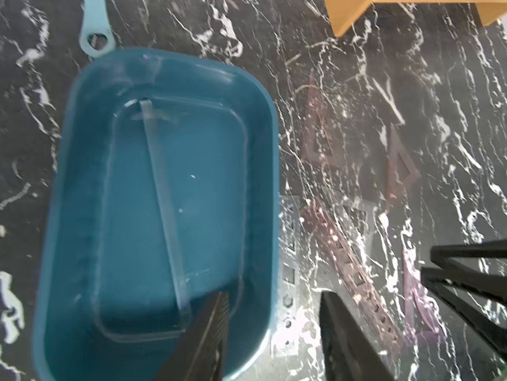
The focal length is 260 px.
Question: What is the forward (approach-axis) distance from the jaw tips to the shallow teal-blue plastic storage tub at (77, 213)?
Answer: 10.3 centimeters.

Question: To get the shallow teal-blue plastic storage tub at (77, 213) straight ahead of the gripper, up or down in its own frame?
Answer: Down.

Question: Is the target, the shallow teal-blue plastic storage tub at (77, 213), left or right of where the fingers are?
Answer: Left.

